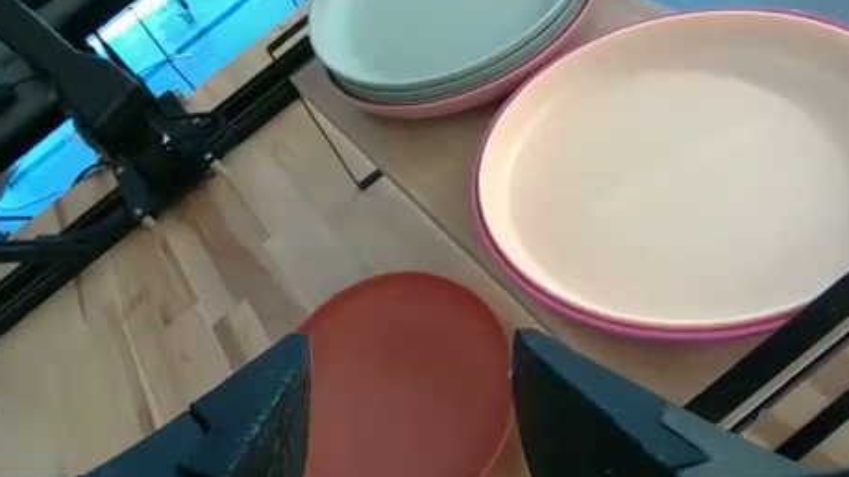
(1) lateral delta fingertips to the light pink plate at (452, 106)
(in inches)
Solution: 1.8in to the right.
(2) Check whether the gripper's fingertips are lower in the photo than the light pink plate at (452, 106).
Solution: Yes.
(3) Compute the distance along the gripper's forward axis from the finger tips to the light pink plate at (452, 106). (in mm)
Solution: ~275mm.
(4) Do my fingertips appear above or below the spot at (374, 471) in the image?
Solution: Above.
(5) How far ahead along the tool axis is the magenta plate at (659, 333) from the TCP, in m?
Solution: ~0.114m.
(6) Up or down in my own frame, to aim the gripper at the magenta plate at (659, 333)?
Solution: Down.
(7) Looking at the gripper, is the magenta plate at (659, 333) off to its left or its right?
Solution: Right.
